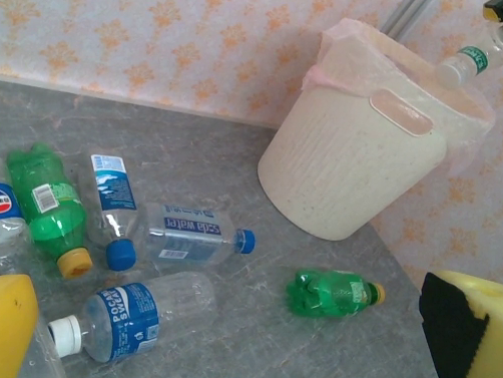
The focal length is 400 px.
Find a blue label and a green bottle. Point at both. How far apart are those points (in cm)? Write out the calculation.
Blue label: pixel (130, 306), depth ≈ 35.3 cm
Green bottle: pixel (52, 209), depth ≈ 39.5 cm
Difference across the image ≈ 12.0 cm
Depth difference = 39.5 - 35.3 = 4.2 cm
Straight-line distance = √(difference across the image² + depth difference²) = √(12.0² + 4.2²) = 12.7 cm
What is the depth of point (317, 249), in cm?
65.3
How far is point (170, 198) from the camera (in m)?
0.57
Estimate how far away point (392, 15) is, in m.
0.85
